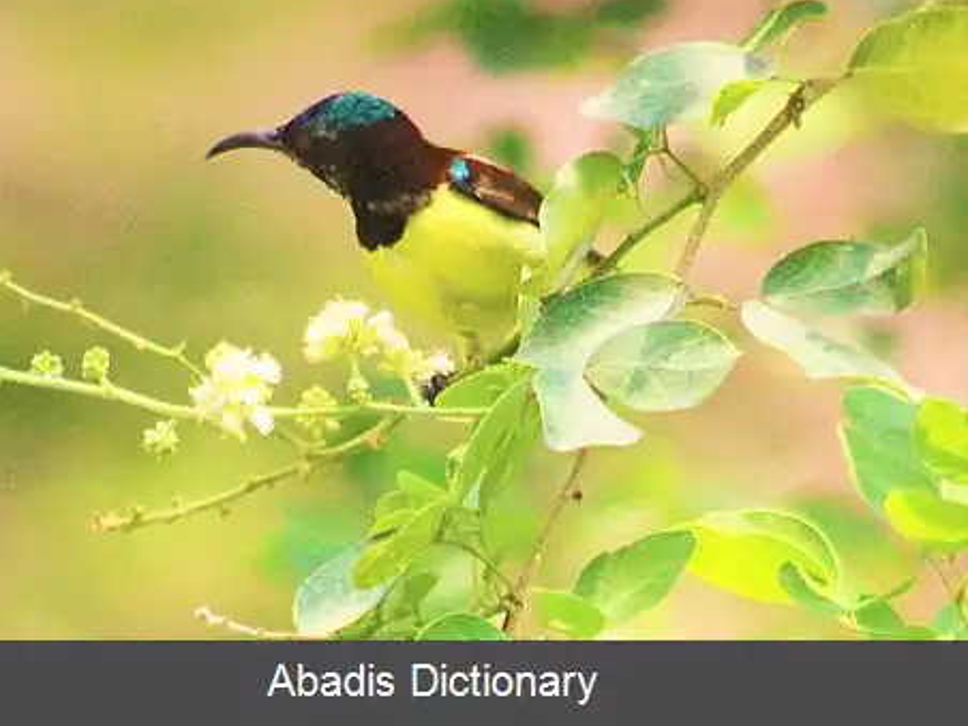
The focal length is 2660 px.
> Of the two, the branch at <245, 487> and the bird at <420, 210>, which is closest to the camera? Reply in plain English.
The branch, it seems.
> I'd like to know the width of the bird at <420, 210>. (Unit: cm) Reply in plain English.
3.1 cm, roughly.
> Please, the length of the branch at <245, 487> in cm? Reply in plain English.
Approximately 4.9 cm.
